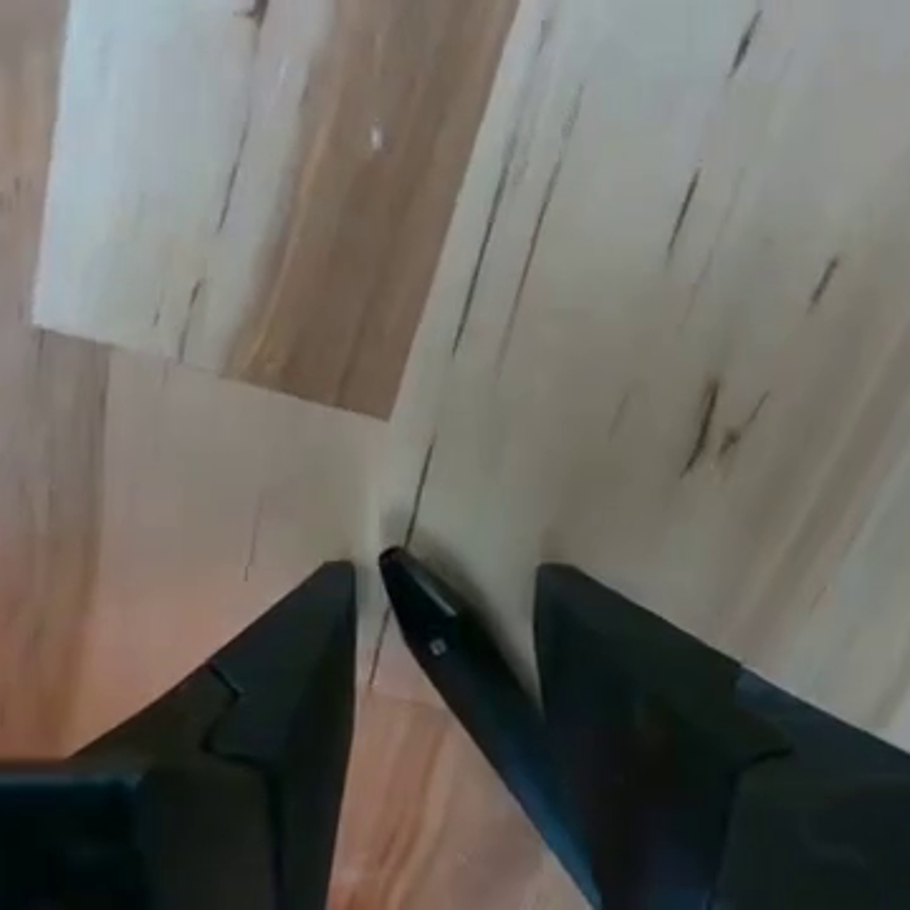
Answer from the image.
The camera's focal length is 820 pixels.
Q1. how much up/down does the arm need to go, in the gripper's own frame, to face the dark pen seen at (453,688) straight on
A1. Down: 0.013 m

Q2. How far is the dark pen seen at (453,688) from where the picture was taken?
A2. Approximately 0.114 m

